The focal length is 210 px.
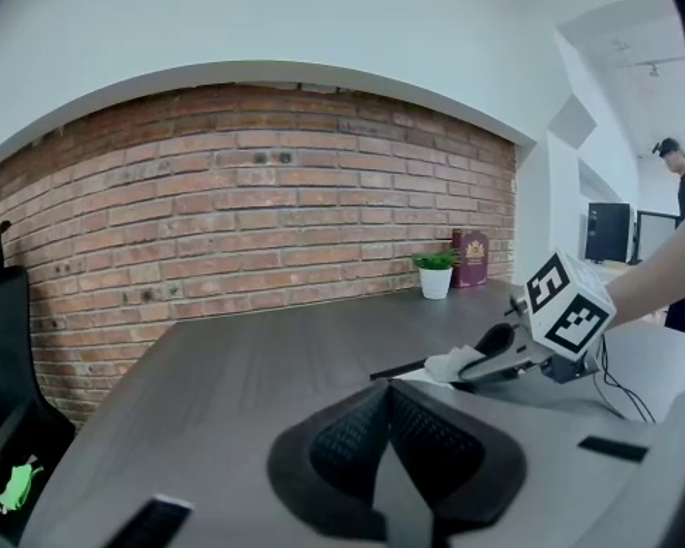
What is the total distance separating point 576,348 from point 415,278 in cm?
63.9

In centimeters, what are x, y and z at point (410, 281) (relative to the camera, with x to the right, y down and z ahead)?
(24.6, 2.9, 75.0)

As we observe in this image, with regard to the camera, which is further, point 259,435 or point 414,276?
point 414,276

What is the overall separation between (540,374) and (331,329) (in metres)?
0.43

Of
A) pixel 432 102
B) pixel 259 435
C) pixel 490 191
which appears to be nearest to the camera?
pixel 259 435

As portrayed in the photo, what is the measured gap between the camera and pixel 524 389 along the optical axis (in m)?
0.22

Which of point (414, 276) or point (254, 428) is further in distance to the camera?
point (414, 276)

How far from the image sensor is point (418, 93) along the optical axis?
521mm

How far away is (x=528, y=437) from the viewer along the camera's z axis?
0.486ft

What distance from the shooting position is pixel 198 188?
547 mm

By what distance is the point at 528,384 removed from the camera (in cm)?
22.2

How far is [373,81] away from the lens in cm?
48.7

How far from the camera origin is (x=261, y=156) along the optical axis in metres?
0.57

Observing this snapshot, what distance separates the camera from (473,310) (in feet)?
1.68

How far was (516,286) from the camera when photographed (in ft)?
2.18

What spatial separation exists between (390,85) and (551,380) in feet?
2.67

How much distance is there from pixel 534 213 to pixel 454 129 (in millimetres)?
552

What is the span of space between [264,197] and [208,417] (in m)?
0.54

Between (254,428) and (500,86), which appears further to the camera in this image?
(500,86)

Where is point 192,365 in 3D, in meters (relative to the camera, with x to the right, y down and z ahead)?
(-0.297, 0.174, 0.369)

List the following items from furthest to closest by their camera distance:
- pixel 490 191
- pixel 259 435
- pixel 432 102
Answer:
pixel 490 191 → pixel 432 102 → pixel 259 435

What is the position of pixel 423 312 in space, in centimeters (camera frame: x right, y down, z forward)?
(21.2, 10.6, 53.5)

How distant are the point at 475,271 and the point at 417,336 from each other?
0.48 metres
